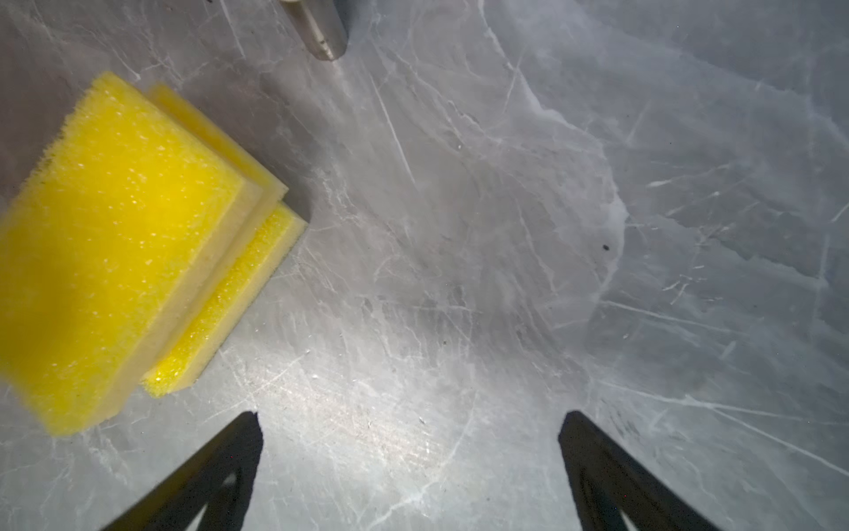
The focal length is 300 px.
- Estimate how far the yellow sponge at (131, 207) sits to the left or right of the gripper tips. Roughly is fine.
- left: 10 cm
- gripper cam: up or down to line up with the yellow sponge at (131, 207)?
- up
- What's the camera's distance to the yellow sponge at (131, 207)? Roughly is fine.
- roughly 11 cm
